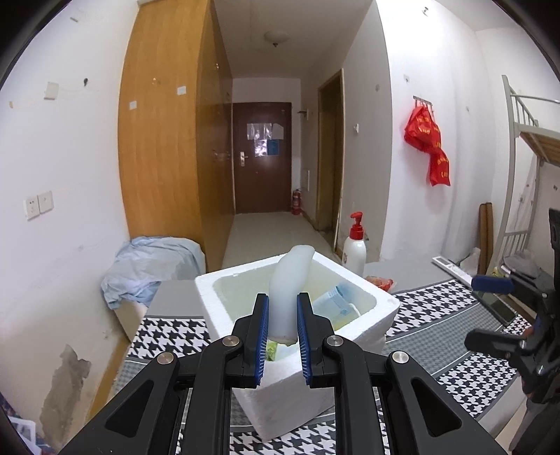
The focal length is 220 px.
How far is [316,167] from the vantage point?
2.878 m

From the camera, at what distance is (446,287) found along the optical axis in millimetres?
470

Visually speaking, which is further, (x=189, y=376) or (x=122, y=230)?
(x=122, y=230)

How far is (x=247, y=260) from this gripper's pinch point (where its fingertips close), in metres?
2.158

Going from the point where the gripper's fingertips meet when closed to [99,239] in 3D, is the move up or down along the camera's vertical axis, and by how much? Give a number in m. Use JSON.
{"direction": "up", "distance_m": 0.058}

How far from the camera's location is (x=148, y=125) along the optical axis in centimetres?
104.0

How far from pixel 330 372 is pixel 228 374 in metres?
0.037

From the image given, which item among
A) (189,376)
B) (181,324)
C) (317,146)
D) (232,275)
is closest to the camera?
(189,376)

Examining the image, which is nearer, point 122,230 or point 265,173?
point 122,230

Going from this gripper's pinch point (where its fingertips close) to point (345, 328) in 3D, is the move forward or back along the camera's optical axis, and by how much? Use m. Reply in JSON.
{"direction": "forward", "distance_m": 0.044}

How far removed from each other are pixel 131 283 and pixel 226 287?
985 mm

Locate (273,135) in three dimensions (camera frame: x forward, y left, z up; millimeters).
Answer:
(3478, 139, 1915)

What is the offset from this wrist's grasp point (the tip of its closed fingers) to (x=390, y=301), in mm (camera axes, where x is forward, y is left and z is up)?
(77, -118, -28)

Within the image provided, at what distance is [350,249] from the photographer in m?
0.408

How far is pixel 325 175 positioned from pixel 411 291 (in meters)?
2.520

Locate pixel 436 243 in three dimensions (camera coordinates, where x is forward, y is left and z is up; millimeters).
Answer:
(1576, -1387, 4)

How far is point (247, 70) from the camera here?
2686 mm

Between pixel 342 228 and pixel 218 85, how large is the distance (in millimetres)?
2035

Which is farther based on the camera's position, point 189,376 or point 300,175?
point 300,175

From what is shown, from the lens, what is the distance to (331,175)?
2.748 m

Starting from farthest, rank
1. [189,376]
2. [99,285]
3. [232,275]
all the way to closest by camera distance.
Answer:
[99,285]
[232,275]
[189,376]

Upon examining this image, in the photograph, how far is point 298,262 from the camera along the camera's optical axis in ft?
0.475

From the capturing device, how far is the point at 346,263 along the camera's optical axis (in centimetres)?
42.2

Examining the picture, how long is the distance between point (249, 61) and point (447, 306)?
3542 millimetres

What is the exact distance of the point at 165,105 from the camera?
3.310ft

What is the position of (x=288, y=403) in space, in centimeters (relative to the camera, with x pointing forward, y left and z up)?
(14.8, -0.6, -13.8)

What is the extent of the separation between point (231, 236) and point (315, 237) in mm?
1132
